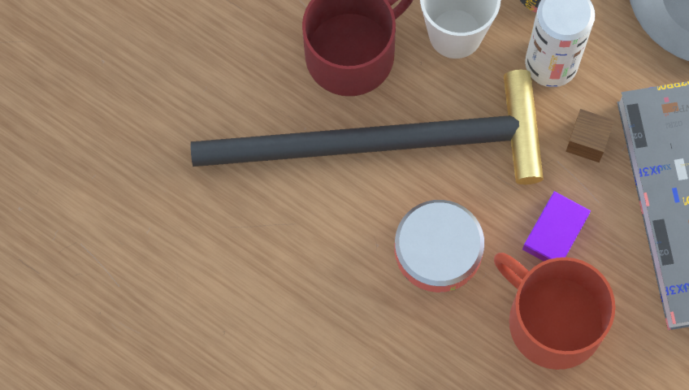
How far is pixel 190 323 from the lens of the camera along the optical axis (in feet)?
5.37

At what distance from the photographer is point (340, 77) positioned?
5.413 feet

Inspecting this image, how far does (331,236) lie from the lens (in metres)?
1.66

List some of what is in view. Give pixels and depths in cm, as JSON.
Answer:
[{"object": "mug", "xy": [558, 309], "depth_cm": 163.2}, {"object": "cube", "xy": [590, 136], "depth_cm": 164.8}]

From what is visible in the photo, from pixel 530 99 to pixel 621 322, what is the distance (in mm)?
234

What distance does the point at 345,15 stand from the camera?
67.70 inches

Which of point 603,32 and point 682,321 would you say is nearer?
point 682,321

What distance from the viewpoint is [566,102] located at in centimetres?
169.5

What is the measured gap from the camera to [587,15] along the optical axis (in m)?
1.58

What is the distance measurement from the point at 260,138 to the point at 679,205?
16.09 inches

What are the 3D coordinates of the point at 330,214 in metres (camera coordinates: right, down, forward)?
(-0.014, 0.019, 1.666)

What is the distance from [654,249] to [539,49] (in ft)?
0.72

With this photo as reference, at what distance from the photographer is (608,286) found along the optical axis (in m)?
1.56

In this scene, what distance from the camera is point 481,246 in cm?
162.0

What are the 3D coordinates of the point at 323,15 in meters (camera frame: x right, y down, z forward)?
(-0.021, -0.178, 1.702)

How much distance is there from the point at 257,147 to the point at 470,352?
28.5 cm
